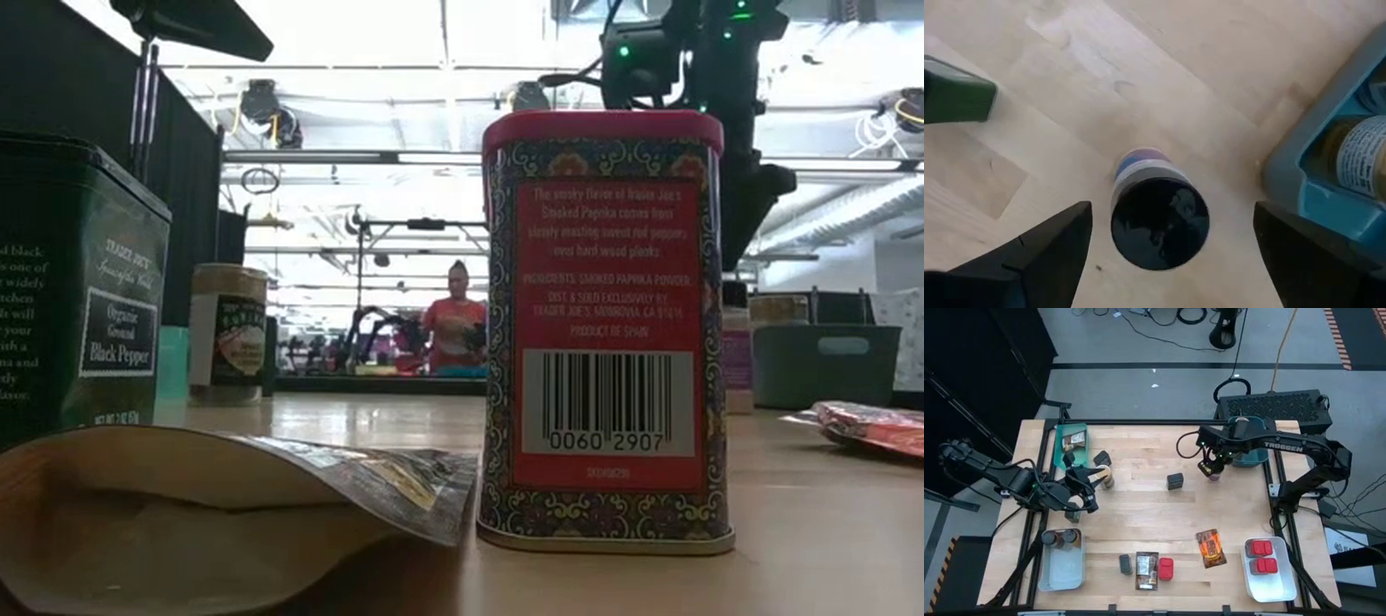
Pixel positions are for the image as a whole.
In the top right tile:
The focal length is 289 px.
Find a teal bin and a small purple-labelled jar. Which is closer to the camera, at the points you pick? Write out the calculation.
Teal bin: at (1288, 174), depth ~ 19.0 cm
Small purple-labelled jar: at (1157, 214), depth ~ 11.9 cm
Depths: 11.9 < 19.0
Closer: small purple-labelled jar
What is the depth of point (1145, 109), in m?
0.225
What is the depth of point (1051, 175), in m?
0.229
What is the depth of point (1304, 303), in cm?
7.7
